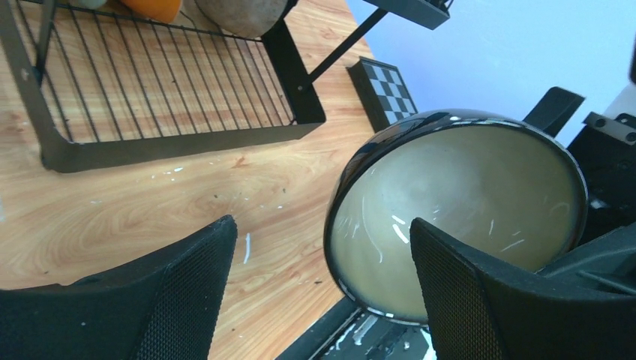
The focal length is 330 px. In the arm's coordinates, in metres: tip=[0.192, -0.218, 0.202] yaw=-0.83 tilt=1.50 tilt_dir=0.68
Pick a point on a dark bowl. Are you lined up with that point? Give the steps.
Dark bowl: pixel (462, 169)
Going straight down, the gripper lands at: (322, 223)
Gap right in the picture: about 0.045 m
Gap up in the picture: about 0.027 m
Picture right, in the arm's axes = (cos(yaw), sin(yaw)) = (cos(-0.83), sin(-0.83)) = (0.675, -0.738)
Picture up, in the arm's axes = (-sin(yaw), cos(yaw)) = (0.738, 0.675)
Move = gap right * picture right + gap up * picture up = 0.045 * (0.675, -0.738) + 0.027 * (0.738, 0.675) = (0.050, -0.015) m
Goal = tip + move = (0.192, -0.218) + (0.050, -0.015) = (0.242, -0.233) m
Distance to move = sqrt(0.050^2 + (-0.015)^2) = 0.052 m
Lined up (within 0.02 m)? 0.052 >= 0.02, so no
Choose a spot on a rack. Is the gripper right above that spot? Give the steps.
Rack: pixel (144, 90)
Going straight down, the gripper lands at: (322, 223)
Gap right in the picture: about -0.084 m
Gap up in the picture: about 0.192 m
Picture right, in the arm's axes = (cos(yaw), sin(yaw)) = (cos(-0.83), sin(-0.83)) = (0.675, -0.738)
Picture up, in the arm's axes = (-sin(yaw), cos(yaw)) = (0.738, 0.675)
Move = gap right * picture right + gap up * picture up = -0.084 * (0.675, -0.738) + 0.192 * (0.738, 0.675) = (0.085, 0.192) m
Goal = tip + move = (0.192, -0.218) + (0.085, 0.192) = (0.277, -0.026) m
Distance to move = sqrt(0.085^2 + 0.192^2) = 0.210 m
Lined up (within 0.02 m)? 0.210 >= 0.02, so no
